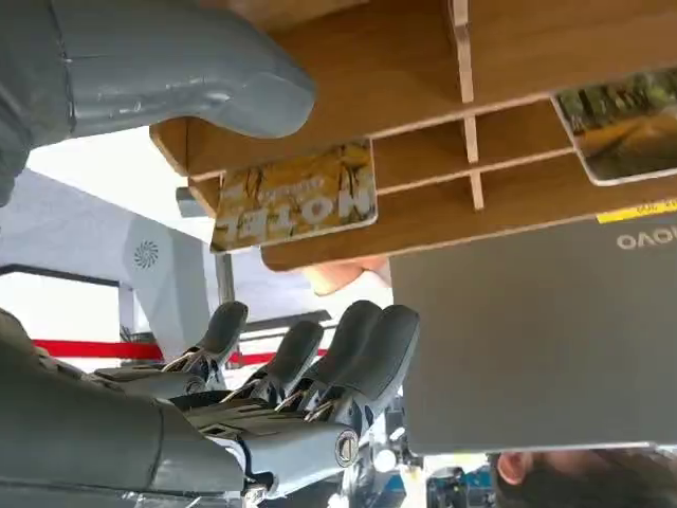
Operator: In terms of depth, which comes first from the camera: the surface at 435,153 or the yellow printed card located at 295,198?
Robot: Between the surface at 435,153 and the yellow printed card located at 295,198, the one closer to the camera is the yellow printed card located at 295,198.
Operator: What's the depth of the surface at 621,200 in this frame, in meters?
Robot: In camera coordinates, the surface at 621,200 has a depth of 0.185 meters.
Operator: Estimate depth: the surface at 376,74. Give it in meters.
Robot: From the viewpoint of this photo, the surface at 376,74 is 0.163 meters away.
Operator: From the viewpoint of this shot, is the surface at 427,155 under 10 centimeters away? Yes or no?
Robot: No.
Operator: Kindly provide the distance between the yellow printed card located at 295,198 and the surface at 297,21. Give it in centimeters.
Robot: The segment joining the yellow printed card located at 295,198 and the surface at 297,21 has a length of 8.0 centimeters.
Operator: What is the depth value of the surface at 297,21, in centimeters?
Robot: In camera coordinates, the surface at 297,21 has a depth of 18.1 centimeters.
